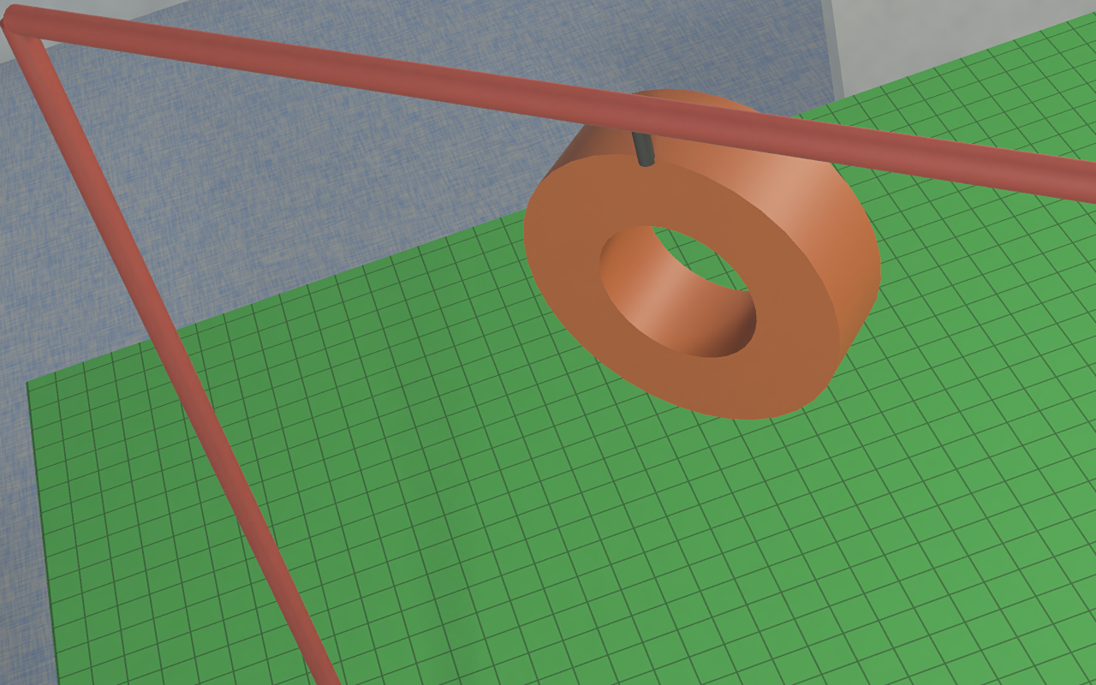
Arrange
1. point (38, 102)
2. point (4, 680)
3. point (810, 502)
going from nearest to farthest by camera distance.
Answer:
point (38, 102)
point (810, 502)
point (4, 680)

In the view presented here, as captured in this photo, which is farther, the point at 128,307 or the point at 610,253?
the point at 128,307

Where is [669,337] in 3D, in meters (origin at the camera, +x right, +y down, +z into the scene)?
(0.023, -0.001, 0.375)

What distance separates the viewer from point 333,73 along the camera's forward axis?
359 millimetres

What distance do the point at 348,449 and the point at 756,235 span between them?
0.598 meters

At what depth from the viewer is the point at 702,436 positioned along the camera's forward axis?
0.878 m

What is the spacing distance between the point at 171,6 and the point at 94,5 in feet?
0.367

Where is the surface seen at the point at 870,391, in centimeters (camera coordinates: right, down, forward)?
(14.3, 2.2, 87.6)

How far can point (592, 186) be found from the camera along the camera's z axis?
0.352m

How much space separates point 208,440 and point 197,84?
2.345m

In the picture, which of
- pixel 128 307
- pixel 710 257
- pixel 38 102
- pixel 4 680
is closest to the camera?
pixel 38 102

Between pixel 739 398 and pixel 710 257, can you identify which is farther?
pixel 710 257

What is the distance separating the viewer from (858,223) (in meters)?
0.348

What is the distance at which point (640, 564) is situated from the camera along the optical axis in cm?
83.2

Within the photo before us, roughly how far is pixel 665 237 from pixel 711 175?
2.123 ft

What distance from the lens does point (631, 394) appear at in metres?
0.907

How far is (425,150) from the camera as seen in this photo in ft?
8.302

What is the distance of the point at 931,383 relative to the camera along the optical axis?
2.861ft

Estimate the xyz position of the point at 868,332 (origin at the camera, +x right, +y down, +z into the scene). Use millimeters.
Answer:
(147, -5, 903)

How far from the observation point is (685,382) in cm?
37.8

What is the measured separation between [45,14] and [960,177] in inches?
7.50

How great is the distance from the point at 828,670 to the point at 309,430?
289 millimetres

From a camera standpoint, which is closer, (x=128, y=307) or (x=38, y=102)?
(x=38, y=102)
